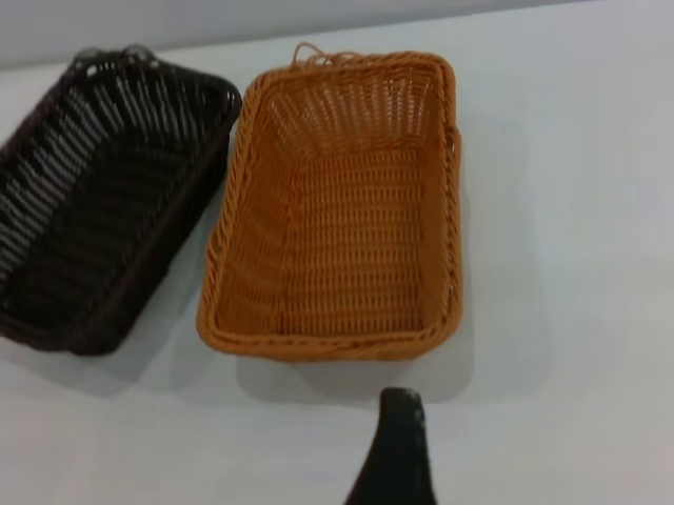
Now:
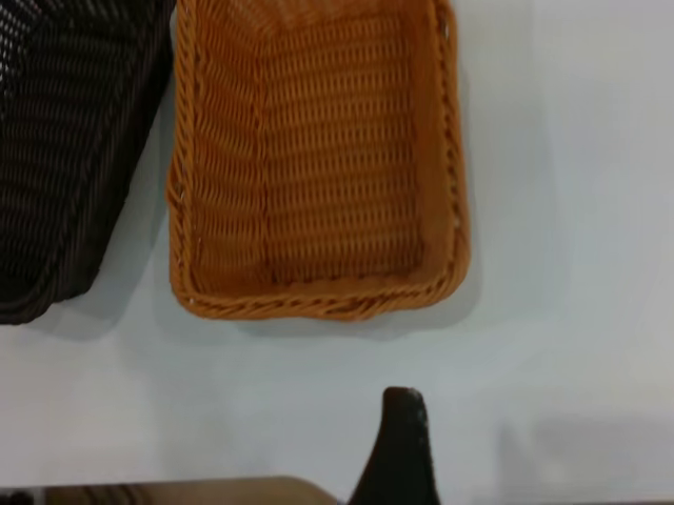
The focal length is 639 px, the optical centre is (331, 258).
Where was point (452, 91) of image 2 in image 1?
[454, 189]
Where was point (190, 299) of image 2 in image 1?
[211, 335]
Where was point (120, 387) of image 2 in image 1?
[127, 437]
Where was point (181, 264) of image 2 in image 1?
[208, 307]
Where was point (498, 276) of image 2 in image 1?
[490, 359]
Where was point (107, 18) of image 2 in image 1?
[177, 137]
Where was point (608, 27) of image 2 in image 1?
[591, 170]
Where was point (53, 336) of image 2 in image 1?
[74, 386]
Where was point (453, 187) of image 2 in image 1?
[451, 259]
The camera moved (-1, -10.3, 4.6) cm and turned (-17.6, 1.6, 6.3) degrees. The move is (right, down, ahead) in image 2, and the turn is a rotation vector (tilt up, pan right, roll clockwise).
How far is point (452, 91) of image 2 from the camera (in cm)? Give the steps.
Match in image 1: (454, 189)
Lens distortion: small
With the camera's turn undone = (454, 189) rotated by (17.6, -1.6, -6.3) degrees = (425, -36)
Parallax in y = -36 - 91 = -127 px
Pixels from centre = -36 - 258 = -294 px
Depth = (focal length * move down - pixels from centre * move ahead) / parallax = (639 * (-10.3) - (-294) * 4.6) / (-127) = (-6581.7 - (-1352.4)) / (-127) = -5229.3 / (-127) = 41.2 cm
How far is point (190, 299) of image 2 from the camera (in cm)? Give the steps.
Match in image 1: (211, 335)
Lens distortion: small
With the camera's turn undone = (211, 335) rotated by (17.6, -1.6, -6.3) degrees = (190, 151)
Parallax in y = 151 - 299 = -148 px
Pixels from centre = 151 - 258 = -107 px
Depth = (focal length * move down - pixels from centre * move ahead) / parallax = (639 * (-10.3) - (-107) * 4.6) / (-148) = (-6581.7 - (-492.2)) / (-148) = -6089.5 / (-148) = 41.1 cm
